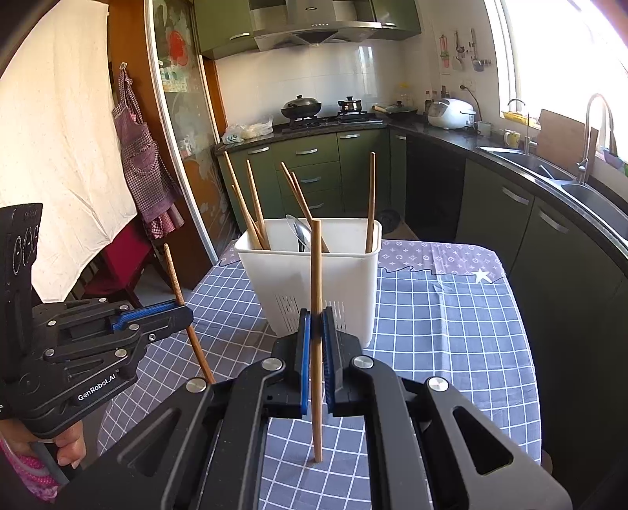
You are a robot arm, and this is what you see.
Input: Relative to the camera, is the spot at (409,175) nearer than the spot at (420,334)? (Y/N)
Output: N
Input: Compared with the spot at (145,250), is the spot at (112,330) closer to the camera? (Y/N)
Output: Y
Input: Say the depth of the spot at (143,188). Measure in cm.
Output: 99.9
Input: Depth estimate for the spot at (412,334), please. Measure in cm.
Output: 30.0
Input: Quick one: depth of the spot at (250,108)? Measure in cm.
Output: 179.6
